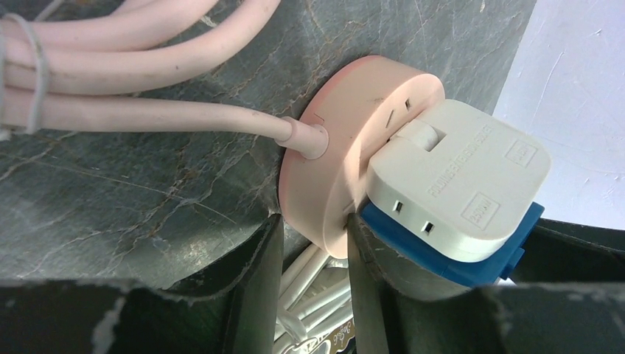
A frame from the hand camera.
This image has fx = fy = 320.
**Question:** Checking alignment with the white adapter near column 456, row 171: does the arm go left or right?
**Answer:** For the white adapter near column 456, row 171, it's right.

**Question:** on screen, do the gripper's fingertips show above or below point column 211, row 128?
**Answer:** In the image, the gripper's fingertips are below point column 211, row 128.

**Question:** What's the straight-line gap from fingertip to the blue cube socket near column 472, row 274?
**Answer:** 7.0 centimeters from the fingertips.

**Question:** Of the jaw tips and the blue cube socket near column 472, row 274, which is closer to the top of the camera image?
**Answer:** The jaw tips are closer to the top edge than the blue cube socket near column 472, row 274.

